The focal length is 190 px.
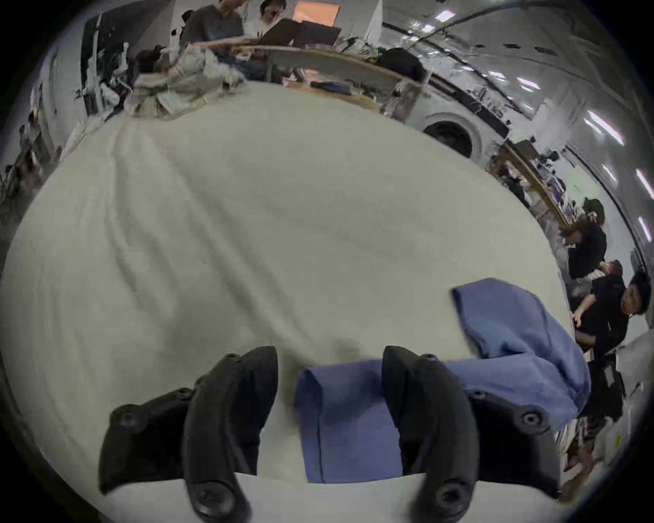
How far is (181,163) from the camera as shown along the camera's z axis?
0.598 feet

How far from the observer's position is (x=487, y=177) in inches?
21.78

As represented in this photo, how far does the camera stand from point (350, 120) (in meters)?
0.39

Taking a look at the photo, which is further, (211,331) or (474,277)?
(474,277)

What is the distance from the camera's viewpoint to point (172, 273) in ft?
0.40

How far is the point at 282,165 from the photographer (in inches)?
8.56

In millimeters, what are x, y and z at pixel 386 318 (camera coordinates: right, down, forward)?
(48, 46, 150)

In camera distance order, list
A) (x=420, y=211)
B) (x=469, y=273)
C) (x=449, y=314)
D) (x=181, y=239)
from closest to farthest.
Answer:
(x=181, y=239), (x=449, y=314), (x=469, y=273), (x=420, y=211)

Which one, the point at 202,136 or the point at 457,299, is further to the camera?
the point at 202,136

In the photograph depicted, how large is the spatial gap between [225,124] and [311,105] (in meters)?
0.26

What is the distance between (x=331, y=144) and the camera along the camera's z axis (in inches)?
10.98

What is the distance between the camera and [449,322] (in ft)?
0.51

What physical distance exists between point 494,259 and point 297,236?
0.32 meters

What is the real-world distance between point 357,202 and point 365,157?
0.13 meters

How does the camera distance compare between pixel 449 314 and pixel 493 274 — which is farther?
pixel 493 274

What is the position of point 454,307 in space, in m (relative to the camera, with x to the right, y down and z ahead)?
(0.131, 0.046, 0.168)

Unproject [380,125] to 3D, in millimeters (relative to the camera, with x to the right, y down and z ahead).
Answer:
(148, -377, 436)

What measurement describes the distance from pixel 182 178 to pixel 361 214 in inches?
8.39

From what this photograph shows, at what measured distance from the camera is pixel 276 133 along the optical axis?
0.26 m

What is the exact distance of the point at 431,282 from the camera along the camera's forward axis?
0.18 meters

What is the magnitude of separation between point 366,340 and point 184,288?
0.14 m

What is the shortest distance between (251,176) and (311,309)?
0.16 m

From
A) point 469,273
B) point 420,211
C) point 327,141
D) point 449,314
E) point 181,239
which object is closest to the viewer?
point 181,239
